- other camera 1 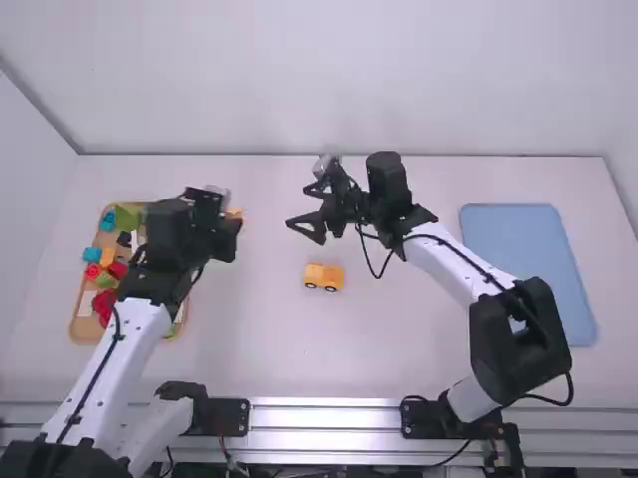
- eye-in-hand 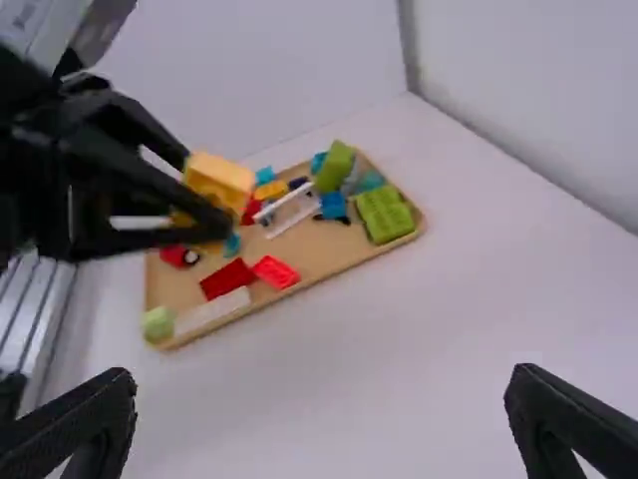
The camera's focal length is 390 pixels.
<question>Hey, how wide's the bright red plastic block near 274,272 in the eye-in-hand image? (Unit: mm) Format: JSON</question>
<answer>{"answer_mm": 36}</answer>
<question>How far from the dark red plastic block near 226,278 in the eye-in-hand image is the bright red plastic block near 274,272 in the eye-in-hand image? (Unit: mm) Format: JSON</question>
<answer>{"answer_mm": 61}</answer>
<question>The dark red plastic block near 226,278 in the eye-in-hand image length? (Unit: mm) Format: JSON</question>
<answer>{"answer_mm": 64}</answer>
